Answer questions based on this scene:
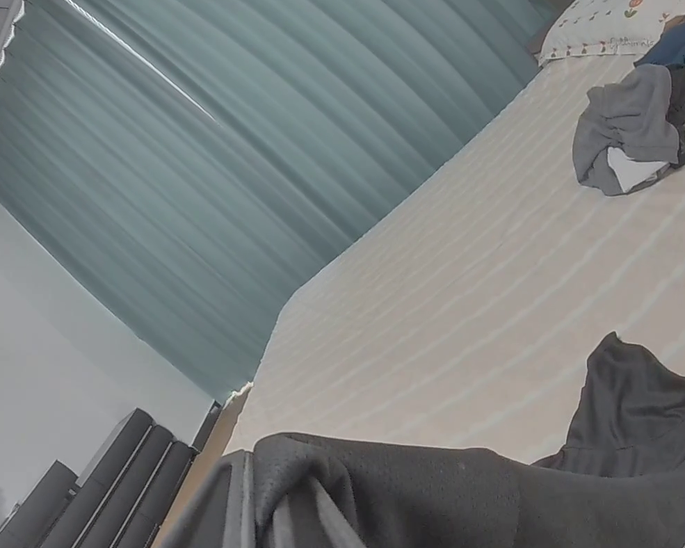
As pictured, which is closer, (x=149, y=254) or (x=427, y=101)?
(x=427, y=101)

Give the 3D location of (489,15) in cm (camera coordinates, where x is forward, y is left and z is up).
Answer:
(145.1, -74.4, 116.4)

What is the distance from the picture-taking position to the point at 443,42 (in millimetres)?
1518

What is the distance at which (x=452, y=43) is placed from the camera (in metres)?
1.518

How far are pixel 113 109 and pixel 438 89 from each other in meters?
1.775

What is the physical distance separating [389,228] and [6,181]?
109.07 inches

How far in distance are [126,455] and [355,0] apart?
112.34 inches

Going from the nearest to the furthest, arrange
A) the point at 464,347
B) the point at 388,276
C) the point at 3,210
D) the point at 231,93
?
1. the point at 464,347
2. the point at 388,276
3. the point at 231,93
4. the point at 3,210

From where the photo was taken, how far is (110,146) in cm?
178.6

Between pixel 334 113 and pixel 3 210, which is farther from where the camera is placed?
pixel 3 210

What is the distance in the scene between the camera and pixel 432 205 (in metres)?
1.257

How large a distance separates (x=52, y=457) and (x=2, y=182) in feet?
6.917

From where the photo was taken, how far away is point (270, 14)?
58.04 inches

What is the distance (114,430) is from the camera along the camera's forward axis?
208.2 centimetres

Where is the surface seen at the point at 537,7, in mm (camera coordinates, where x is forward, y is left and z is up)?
(1461, -1027, 1252)

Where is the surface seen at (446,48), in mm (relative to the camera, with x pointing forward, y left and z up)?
(1529, -531, 1025)

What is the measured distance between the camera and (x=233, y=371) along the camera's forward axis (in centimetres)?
251.4

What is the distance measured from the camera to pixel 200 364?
8.261ft

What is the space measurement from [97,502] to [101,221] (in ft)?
5.854

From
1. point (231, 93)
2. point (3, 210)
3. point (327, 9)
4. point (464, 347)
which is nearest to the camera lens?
point (464, 347)

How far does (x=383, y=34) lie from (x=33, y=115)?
2231 millimetres

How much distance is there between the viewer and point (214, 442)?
2239 mm

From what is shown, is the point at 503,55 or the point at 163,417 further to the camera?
the point at 163,417
